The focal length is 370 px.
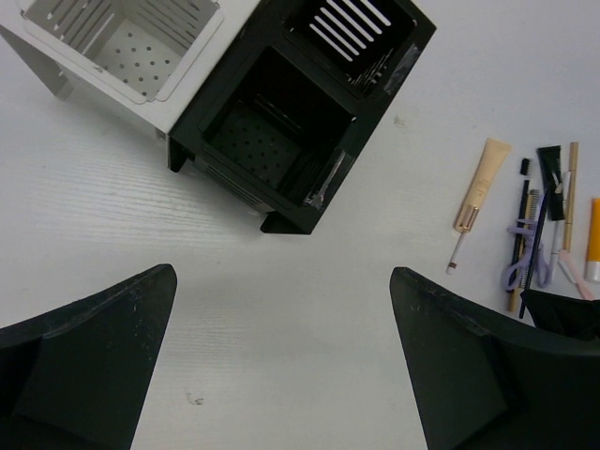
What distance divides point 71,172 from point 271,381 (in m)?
0.265

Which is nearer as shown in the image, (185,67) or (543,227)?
(185,67)

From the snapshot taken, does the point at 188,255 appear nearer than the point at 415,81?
Yes

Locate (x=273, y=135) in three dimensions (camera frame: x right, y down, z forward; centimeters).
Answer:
(-2.1, -8.8, 33.9)

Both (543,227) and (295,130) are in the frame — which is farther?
(543,227)

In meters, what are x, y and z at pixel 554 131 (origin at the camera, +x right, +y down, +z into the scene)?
(0.347, -0.133, 0.487)

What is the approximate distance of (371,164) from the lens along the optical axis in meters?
0.399

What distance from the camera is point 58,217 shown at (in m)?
0.306

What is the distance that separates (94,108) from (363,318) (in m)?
0.328

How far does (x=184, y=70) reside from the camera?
215mm

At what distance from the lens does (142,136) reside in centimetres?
32.7

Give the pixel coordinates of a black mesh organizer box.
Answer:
[281, 112]

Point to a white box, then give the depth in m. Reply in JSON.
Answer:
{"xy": [123, 47], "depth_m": 0.298}

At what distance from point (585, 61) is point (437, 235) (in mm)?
351

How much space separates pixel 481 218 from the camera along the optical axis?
0.446 metres

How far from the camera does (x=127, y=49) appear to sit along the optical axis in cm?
29.9

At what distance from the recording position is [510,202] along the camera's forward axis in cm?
46.0

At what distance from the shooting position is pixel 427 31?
27.0 centimetres

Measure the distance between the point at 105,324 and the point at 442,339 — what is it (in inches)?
3.52
